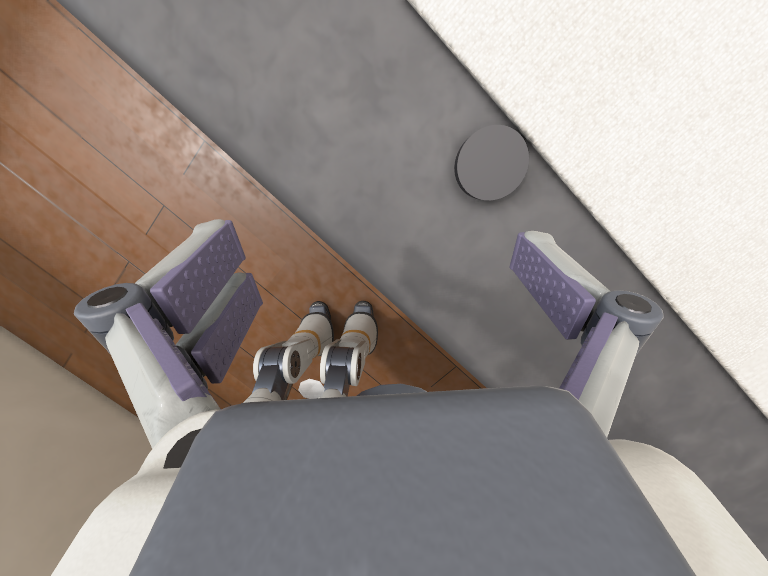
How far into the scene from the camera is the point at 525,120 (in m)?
0.241

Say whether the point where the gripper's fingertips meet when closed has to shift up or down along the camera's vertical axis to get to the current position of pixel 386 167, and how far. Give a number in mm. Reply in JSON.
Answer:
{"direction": "up", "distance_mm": 98}

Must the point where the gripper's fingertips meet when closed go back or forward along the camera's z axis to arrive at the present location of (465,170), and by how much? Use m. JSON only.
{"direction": "forward", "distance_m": 0.119}

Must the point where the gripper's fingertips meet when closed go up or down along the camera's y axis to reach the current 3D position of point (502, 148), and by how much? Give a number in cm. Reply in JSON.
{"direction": "up", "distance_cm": 10.4}

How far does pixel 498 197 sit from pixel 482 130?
0.186ft

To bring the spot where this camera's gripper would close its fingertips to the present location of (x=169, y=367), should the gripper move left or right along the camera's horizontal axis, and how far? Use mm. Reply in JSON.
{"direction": "left", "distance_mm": 42}

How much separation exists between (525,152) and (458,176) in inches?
2.27

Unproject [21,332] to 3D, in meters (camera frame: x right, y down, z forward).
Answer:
(-1.544, 0.190, 1.228)

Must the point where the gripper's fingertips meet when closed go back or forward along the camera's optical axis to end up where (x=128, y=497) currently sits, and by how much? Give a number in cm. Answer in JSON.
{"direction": "back", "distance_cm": 9.5}

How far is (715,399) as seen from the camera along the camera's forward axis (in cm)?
32.2

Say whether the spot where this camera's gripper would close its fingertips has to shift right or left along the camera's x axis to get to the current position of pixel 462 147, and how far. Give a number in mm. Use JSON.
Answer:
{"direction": "right", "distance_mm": 68}

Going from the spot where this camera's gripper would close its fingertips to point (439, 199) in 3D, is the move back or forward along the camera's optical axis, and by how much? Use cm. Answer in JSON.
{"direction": "forward", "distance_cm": 14.2}

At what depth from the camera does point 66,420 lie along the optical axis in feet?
3.806

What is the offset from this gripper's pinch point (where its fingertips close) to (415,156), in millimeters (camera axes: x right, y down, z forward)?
(30, -106, 132)

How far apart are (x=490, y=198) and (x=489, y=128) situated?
5.6 centimetres

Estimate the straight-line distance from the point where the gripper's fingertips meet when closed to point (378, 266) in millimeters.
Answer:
166

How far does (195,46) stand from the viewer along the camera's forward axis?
247 mm

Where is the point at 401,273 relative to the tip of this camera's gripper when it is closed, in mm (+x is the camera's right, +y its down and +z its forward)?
(19, -1, 167)

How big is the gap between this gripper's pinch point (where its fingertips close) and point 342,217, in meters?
0.167

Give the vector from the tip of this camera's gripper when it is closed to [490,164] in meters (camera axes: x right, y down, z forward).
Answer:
(0.093, -0.092, 0.116)
